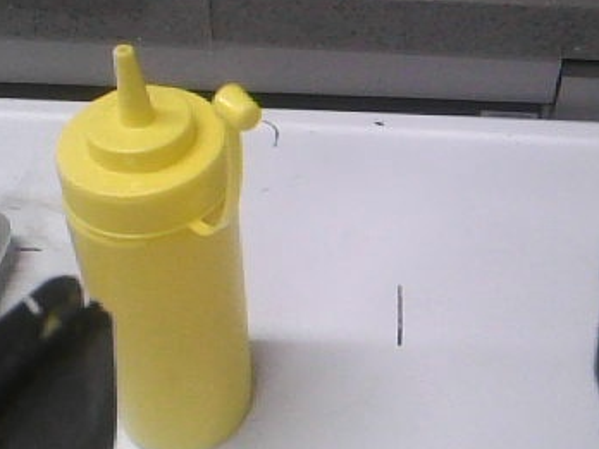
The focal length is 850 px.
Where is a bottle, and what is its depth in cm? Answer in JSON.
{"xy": [152, 153], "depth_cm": 28.2}
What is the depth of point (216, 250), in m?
0.31
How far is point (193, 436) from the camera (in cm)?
36.5
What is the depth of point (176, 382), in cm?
34.0
